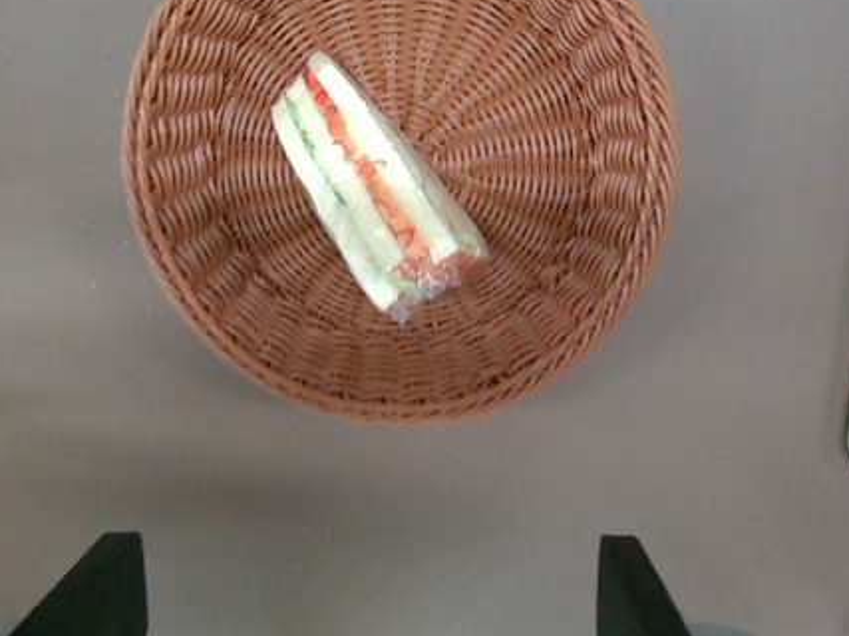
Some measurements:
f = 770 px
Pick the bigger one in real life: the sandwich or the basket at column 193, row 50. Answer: basket
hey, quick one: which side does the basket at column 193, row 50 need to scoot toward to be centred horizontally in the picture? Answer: right
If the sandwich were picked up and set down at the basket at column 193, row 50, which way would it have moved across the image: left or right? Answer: left
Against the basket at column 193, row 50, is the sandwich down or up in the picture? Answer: down
